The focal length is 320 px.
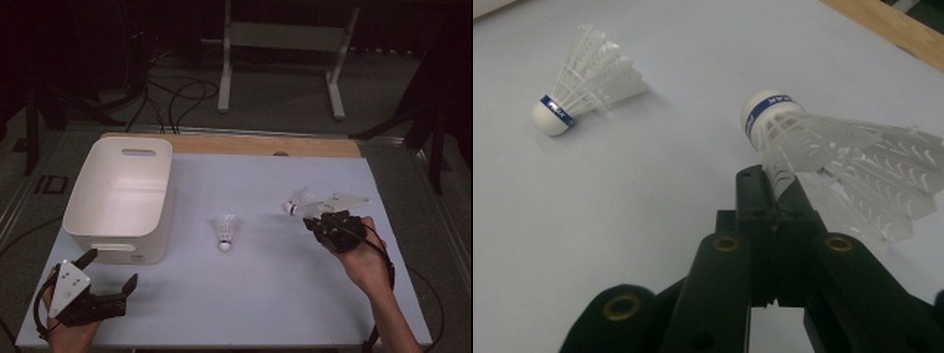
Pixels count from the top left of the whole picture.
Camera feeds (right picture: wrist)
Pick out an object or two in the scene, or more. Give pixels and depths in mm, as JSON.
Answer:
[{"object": "white shuttlecock", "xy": [853, 156], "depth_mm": 123}]

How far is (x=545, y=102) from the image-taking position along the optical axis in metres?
0.228

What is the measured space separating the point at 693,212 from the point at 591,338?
17.4 cm

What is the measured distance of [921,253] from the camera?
0.220 meters

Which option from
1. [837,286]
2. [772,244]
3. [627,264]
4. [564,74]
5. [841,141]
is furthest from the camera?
[564,74]

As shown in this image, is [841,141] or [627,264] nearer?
[841,141]

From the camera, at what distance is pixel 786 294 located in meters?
0.077

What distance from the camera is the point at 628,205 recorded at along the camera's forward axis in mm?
226

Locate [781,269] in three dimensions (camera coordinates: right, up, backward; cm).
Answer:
(1.8, -2.3, -7.8)

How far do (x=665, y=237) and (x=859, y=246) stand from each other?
16.3 centimetres

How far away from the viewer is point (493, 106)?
0.846 feet

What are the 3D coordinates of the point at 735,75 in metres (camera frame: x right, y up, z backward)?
(0.025, 0.091, -0.288)

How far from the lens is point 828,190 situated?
12.8cm

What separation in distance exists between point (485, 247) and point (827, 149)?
0.212 meters

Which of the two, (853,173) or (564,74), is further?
(564,74)

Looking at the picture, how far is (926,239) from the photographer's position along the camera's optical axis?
0.225 m

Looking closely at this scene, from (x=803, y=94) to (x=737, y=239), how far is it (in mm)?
239

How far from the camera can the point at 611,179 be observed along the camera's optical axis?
23.5 centimetres
